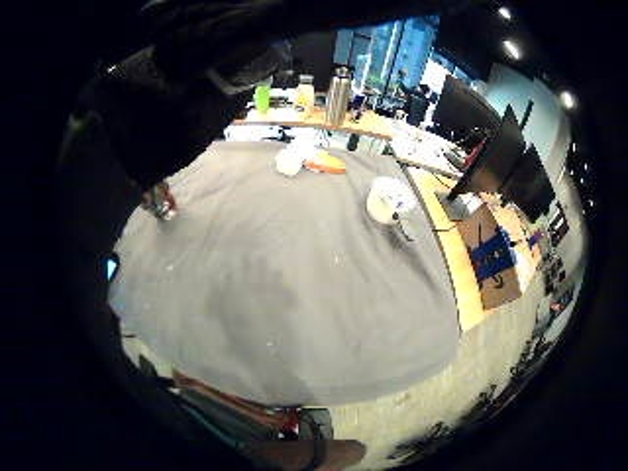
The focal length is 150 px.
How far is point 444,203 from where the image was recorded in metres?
0.552

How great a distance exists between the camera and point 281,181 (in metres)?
0.450

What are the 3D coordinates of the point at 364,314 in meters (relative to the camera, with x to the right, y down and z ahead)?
(0.095, 0.203, 0.263)

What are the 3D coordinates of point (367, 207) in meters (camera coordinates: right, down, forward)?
(0.140, -0.021, 0.406)

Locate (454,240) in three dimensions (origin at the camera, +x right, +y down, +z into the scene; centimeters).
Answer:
(51.9, 9.8, 44.1)

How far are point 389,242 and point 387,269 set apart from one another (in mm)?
77

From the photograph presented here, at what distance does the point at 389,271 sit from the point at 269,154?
54.7 centimetres

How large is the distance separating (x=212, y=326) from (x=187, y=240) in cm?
21.3

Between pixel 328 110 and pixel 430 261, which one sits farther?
pixel 328 110

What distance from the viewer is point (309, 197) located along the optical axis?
16.69 inches

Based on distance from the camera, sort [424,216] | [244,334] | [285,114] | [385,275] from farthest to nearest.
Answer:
[285,114] → [424,216] → [385,275] → [244,334]

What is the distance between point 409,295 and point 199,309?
0.451m

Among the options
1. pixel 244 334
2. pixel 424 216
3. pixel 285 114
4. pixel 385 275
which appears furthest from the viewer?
pixel 285 114

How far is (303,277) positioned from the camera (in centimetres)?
29.4

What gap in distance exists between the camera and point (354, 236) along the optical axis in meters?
0.370

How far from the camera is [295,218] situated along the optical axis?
0.375 meters

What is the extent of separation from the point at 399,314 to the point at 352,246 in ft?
0.631

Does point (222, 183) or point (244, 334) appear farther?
point (222, 183)

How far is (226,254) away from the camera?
0.297m

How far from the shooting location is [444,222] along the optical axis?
19.46 inches

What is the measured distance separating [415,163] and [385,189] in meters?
0.563

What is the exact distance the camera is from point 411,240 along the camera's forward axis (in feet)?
1.003
